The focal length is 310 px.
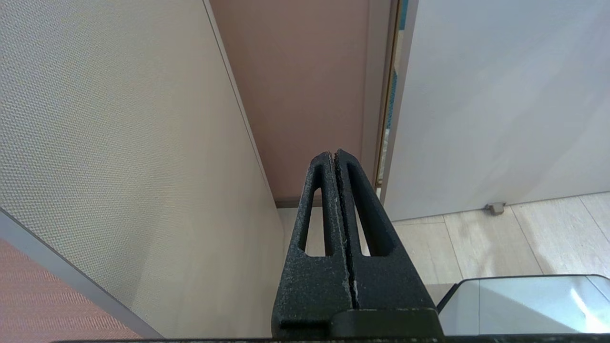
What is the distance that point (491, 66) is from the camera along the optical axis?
0.512 meters

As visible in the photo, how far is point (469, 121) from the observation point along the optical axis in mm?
604

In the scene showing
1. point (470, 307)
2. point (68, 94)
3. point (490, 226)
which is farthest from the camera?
point (490, 226)

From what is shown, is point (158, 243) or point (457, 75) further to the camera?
point (457, 75)

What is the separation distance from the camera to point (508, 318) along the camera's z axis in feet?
1.656

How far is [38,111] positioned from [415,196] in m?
0.768

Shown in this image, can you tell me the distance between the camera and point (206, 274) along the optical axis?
0.357m

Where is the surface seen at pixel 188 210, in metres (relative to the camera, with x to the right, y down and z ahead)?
(-0.121, 0.036, 0.325)

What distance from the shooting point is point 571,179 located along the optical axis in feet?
2.588

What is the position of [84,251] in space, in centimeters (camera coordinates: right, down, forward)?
(-13.3, 4.6, 18.5)

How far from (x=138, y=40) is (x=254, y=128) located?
47.5 centimetres

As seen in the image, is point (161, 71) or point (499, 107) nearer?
point (161, 71)

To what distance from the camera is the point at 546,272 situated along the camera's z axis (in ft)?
2.441

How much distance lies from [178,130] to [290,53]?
13.48 inches

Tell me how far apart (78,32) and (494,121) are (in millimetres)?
668

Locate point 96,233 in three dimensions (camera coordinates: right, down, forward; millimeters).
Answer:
(-133, 37, 195)

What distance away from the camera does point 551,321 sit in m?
0.496

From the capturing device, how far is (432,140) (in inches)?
25.21

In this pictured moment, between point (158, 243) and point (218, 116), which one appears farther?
point (218, 116)

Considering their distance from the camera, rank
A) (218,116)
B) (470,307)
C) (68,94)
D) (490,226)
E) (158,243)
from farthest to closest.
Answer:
(490,226)
(470,307)
(218,116)
(158,243)
(68,94)

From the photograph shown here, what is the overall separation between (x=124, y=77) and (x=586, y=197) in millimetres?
1120

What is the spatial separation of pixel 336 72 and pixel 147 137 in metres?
0.443

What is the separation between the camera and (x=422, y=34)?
18.37 inches
